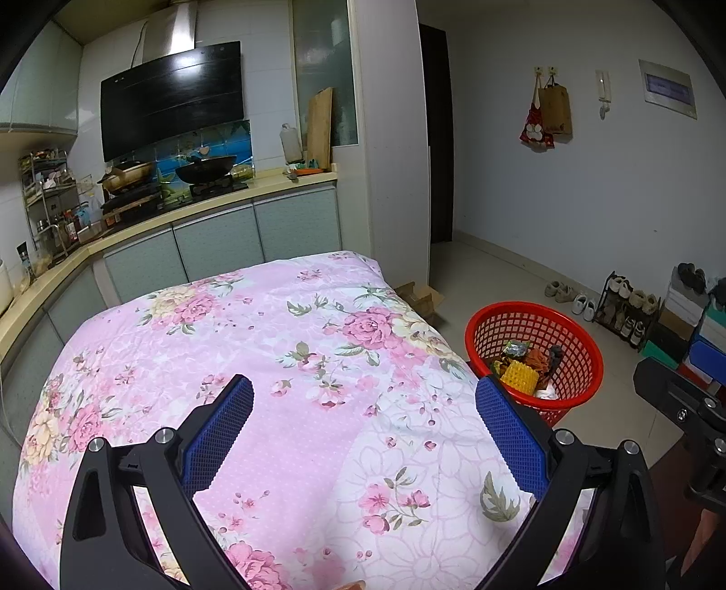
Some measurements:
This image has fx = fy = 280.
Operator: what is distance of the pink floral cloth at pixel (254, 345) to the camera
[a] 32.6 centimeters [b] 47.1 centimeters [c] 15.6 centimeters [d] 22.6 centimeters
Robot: [a] 32.6 centimeters
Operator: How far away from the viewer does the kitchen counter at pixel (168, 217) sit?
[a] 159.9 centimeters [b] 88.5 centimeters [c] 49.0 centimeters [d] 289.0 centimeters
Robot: [b] 88.5 centimeters
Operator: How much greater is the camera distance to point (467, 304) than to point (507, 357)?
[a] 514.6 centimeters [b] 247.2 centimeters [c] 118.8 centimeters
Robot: [c] 118.8 centimeters
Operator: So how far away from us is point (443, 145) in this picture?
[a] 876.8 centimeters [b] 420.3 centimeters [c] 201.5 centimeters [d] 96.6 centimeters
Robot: [c] 201.5 centimeters
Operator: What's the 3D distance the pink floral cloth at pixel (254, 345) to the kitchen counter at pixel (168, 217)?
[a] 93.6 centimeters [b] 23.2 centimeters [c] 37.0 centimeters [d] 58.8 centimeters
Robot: [a] 93.6 centimeters
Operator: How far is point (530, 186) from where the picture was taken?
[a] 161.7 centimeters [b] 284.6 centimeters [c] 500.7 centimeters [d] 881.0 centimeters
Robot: [a] 161.7 centimeters
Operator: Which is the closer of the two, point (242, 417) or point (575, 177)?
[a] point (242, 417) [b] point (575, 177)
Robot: [a] point (242, 417)
